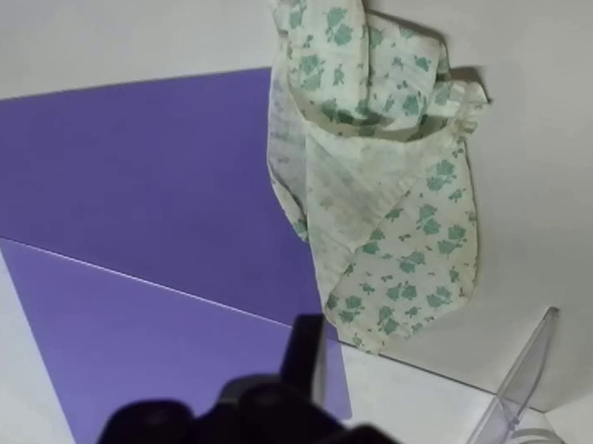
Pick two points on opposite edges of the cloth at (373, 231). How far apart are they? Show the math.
Actual size ~ 28.0 cm
Edges: (370, 351), (380, 17)
Size in pixels = sqrt((380 - 370)**2 + (351 - 17)**2) = 334 px
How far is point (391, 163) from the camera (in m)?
0.46
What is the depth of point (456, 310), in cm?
56.2
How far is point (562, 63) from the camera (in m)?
0.48
